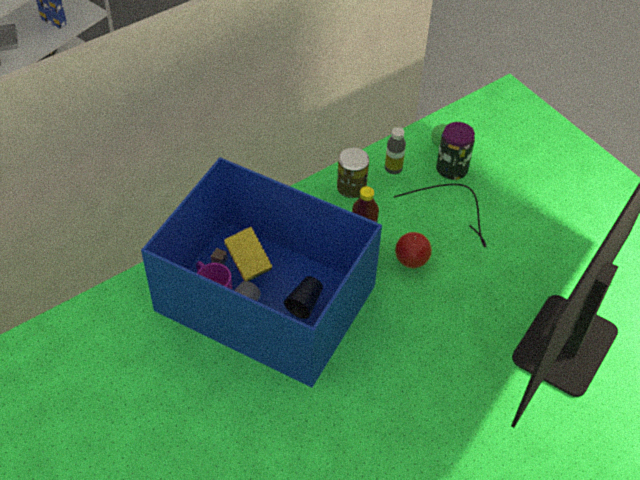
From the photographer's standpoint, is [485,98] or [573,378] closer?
[573,378]

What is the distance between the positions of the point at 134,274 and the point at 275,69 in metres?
0.743

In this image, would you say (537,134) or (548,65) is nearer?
(537,134)

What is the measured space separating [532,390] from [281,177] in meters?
1.336

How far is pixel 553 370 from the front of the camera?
6.328ft

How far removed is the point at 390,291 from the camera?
2.060 m

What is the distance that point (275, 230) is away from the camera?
2094 millimetres

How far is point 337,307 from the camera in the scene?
182.5cm

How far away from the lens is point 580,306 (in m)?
1.754

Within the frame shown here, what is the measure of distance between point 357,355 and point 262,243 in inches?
14.60

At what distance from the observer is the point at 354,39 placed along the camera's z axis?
2.597m

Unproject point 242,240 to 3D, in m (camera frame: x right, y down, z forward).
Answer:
(-0.172, 0.001, 2.007)

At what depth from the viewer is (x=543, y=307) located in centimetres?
203.0

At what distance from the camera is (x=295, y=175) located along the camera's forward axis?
2.870 metres

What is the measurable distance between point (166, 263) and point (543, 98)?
2.234 meters

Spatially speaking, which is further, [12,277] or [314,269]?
[12,277]

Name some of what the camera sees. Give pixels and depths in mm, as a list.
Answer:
- cup [304, 297]: 1963 mm
- bottle [395, 151]: 2221 mm

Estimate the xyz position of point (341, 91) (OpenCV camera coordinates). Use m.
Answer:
(0.065, -0.446, 2.723)
